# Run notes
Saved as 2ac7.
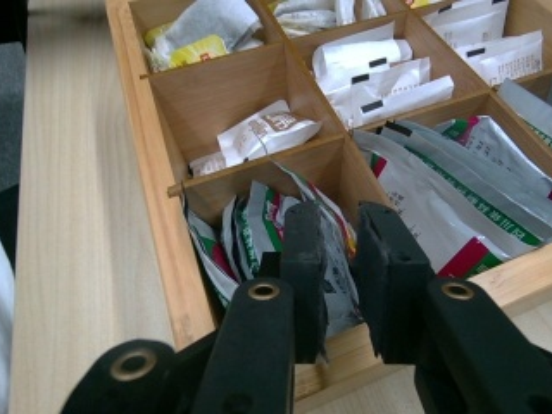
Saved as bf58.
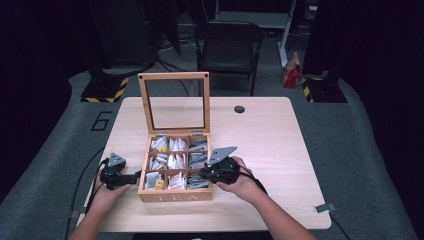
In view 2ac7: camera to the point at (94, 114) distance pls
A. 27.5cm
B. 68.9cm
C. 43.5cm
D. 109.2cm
A. 27.5cm
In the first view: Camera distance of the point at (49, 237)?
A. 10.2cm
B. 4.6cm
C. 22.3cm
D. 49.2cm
C. 22.3cm
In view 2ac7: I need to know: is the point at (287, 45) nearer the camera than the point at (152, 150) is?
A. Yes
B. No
B. No
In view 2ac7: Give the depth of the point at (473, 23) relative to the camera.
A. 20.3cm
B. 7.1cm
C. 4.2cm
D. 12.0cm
A. 20.3cm
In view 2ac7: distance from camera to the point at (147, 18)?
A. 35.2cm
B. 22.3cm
B. 22.3cm
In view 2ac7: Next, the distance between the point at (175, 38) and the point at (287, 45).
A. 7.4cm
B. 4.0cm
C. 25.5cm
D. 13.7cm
A. 7.4cm
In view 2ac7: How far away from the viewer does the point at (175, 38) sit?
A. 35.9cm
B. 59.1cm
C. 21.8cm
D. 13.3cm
C. 21.8cm
